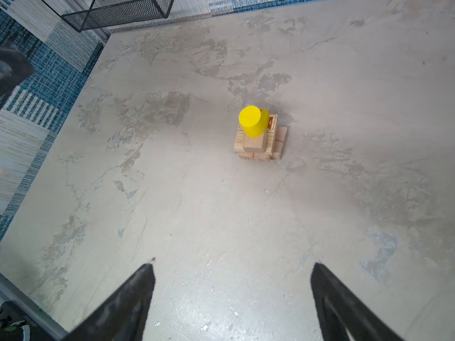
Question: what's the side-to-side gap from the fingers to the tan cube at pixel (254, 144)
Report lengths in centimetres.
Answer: right 3.3 cm

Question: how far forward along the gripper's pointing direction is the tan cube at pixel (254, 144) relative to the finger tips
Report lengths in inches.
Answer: 7.7 in

